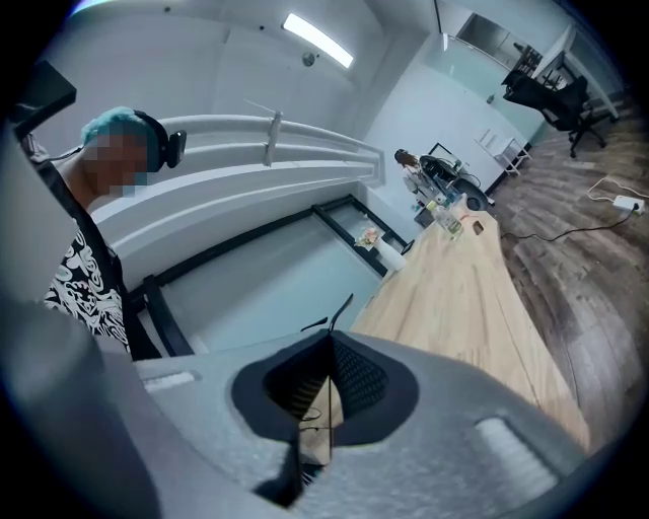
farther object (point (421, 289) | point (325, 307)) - point (325, 307)
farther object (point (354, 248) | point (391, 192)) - point (391, 192)
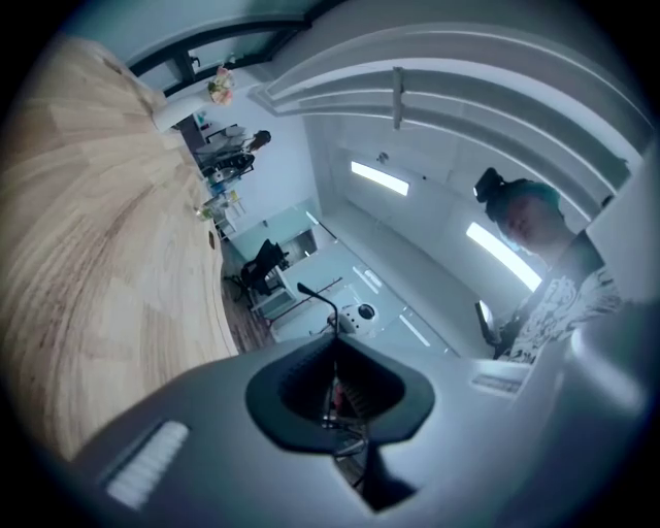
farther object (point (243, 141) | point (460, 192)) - point (460, 192)
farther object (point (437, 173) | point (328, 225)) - point (328, 225)
